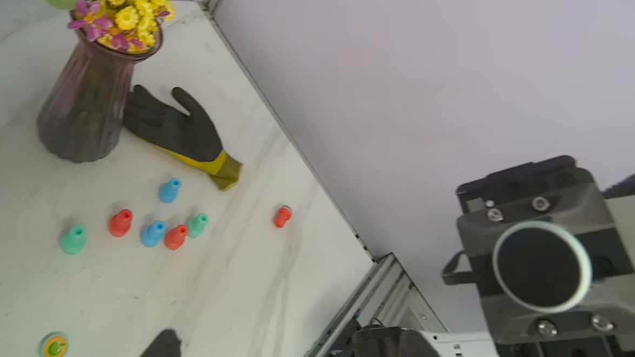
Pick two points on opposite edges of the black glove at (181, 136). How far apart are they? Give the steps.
Actual size ≈ 10.0 cm
Endpoints: (171, 154), (201, 107)
Apparent size = √((201 − 171)² + (154 − 107)²) = 56 px
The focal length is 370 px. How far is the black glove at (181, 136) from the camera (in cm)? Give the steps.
Depth = focal length × actual size / apparent size = 370 × 10.0 / 56 = 66.1 cm
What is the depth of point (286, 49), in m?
0.860
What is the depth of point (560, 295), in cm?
14.7
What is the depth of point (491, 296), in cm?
17.9
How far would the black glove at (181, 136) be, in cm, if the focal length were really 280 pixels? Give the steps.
Depth = focal length × actual size / apparent size = 280 × 10.0 / 56 = 50.0 cm
